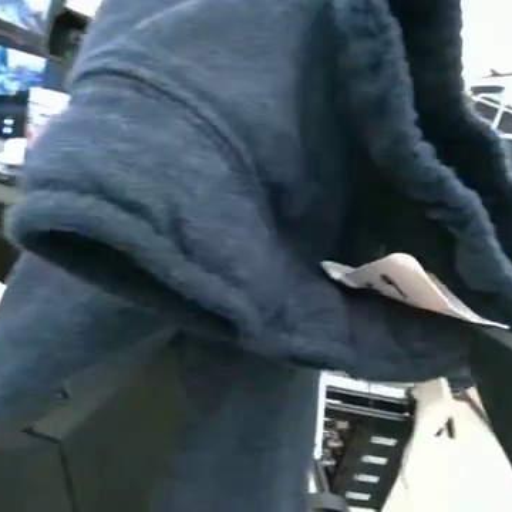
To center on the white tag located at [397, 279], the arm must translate right.
